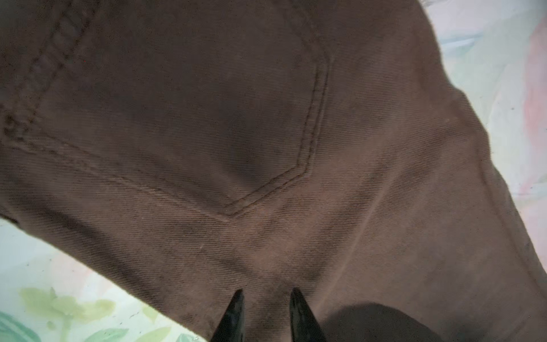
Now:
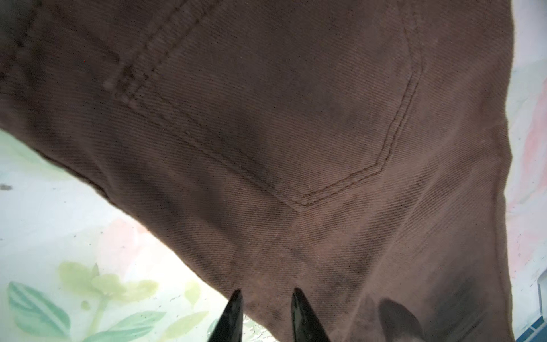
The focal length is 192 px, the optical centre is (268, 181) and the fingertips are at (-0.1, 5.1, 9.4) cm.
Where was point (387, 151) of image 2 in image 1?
[308, 150]
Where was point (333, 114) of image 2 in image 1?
[231, 123]
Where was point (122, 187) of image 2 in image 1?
[28, 219]
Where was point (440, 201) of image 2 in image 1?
[411, 193]
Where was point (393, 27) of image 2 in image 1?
[276, 25]
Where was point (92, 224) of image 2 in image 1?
[40, 253]
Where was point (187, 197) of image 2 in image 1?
[102, 220]
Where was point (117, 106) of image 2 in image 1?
[10, 150]
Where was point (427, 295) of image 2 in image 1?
[431, 300]
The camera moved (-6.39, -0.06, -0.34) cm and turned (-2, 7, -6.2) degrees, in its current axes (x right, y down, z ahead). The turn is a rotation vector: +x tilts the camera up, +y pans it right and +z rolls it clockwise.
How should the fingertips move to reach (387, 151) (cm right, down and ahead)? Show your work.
Same point in image 1: (308, 150)
Lens distortion: small
Corrected for the turn = (308, 150) rotated by (2, -7, 6.2) degrees = (288, 147)
Parallax in x = 288 - 387 = -99 px
Pixels from centre = 288 - 268 = 20 px
Depth = (focal length * move right - pixels from centre * move ahead) / parallax = (192 * (-6.39) - 20 * (-0.34)) / (-99) = (-1226.88 - (-6.8)) / (-99) = -1220.08 / (-99) = 12.3 cm
Right of the camera = (x - centre x) * depth / focal length = (387 - 268) * 12.3 / 192 = 7.6 cm
Down from the camera = (y - centre y) * depth / focal length = (151 - 181) * 12.3 / 192 = -1.9 cm
From the fingertips = (right, down, depth) - fingertips = (7.6, -1.9, 12.3) - (-0.1, 5.1, 9.4) = (7.7, -7.0, 2.9) cm
Between the fingers? no
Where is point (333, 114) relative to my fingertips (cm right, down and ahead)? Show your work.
Same point in image 1: (231, 123)
Lens distortion: small
Corrected for the turn = (231, 123) rotated by (2, -7, 6.2) degrees = (213, 109)
Parallax in x = 213 - 333 = -120 px
Pixels from centre = 213 - 268 = -55 px
Depth = (focal length * move right - pixels from centre * move ahead) / parallax = (192 * (-6.39) - (-55) * (-0.34)) / (-120) = (-1226.88 - 18.7) / (-120) = -1245.58 / (-120) = 10.4 cm
Right of the camera ≈ 3.6 cm
Down from the camera ≈ -3.4 cm
From the fingertips = (right, down, depth) - fingertips = (3.6, -3.4, 10.4) - (-0.1, 5.1, 9.4) = (3.7, -8.5, 1.0) cm
Between the fingers? no
